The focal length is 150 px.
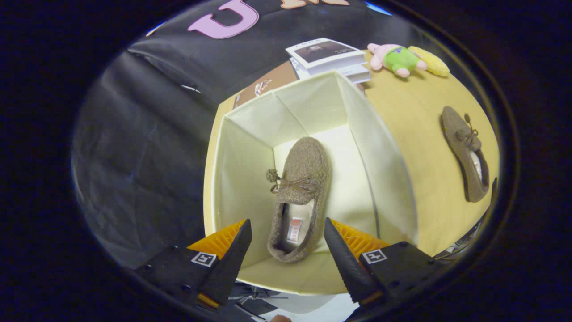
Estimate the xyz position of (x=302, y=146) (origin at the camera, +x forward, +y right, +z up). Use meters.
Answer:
(0.256, 0.023, 0.040)

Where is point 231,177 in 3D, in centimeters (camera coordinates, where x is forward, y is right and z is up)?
(21.2, -8.9, -1.9)

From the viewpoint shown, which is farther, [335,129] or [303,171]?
[335,129]

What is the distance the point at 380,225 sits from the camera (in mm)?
194

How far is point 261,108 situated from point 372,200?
266 mm

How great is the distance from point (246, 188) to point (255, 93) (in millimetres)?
367

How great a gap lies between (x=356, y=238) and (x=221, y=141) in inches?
8.90

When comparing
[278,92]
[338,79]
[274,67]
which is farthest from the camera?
[274,67]

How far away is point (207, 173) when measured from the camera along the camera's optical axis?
49.7 centimetres

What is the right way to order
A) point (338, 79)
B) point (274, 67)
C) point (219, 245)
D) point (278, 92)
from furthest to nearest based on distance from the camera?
point (274, 67) > point (278, 92) > point (338, 79) > point (219, 245)

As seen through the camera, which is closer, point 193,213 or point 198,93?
point 193,213

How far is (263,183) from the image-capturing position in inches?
11.25

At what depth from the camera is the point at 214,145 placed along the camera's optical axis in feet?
1.762

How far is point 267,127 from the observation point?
0.919 feet

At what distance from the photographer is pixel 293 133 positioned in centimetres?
31.6

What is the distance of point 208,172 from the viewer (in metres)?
0.497

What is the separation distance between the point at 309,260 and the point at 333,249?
0.138 metres

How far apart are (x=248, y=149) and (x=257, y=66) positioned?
2.186ft

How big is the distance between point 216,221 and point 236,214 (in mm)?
40

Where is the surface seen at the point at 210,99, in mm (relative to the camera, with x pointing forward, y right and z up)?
(702, -481, 465)

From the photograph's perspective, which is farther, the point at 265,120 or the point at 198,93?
the point at 198,93

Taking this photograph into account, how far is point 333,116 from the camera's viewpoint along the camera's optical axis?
25.8 centimetres

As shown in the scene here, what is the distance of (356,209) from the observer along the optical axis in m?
0.236
